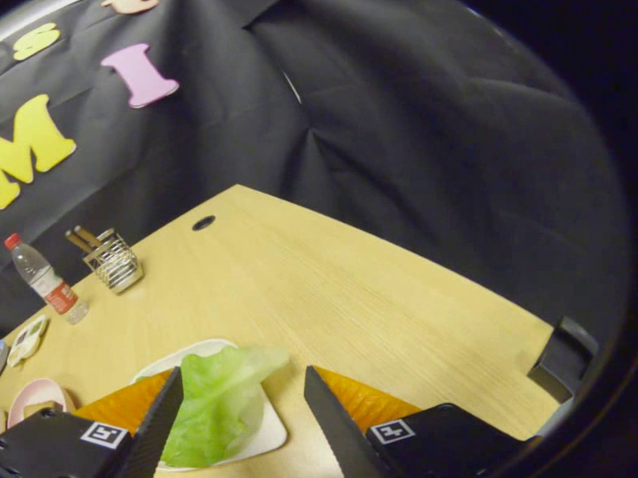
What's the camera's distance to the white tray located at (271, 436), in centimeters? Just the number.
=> 12
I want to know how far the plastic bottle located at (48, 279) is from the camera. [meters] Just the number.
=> 0.26
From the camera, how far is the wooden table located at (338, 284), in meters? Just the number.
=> 0.28
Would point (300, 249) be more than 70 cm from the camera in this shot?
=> No.
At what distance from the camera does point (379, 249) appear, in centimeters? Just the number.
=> 31
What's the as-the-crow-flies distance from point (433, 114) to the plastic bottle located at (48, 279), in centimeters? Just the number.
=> 91
